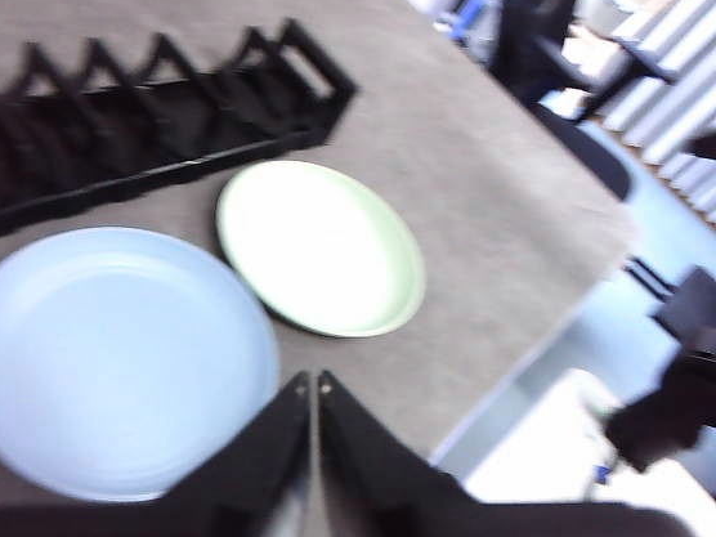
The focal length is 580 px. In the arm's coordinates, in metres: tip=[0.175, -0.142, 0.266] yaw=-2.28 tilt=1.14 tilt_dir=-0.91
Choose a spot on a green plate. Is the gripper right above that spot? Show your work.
Green plate: at (327, 255)
Where the gripper would land: below the image
Error right in the image ≈ 0.120 m
Error up in the image ≈ 0.310 m
Image right, in the arm's axes = (cos(yaw), sin(yaw)) = (cos(-2.28), sin(-2.28)) = (-0.651, -0.759)
Image up, in the arm's axes = (-sin(yaw), cos(yaw)) = (0.759, -0.651)
Move = error right × image right + error up × image up = 0.120 × (-0.651, -0.759) + 0.310 × (0.759, -0.651) = (0.157, -0.293) m
New position = tip + move = (0.175, -0.142) + (0.157, -0.293) = (0.332, -0.435) m
Length of the move = √(0.157² + (-0.293)²) = 0.332 m
Lined up (within 0.02 m)? 0.332 ≥ 0.02, so no
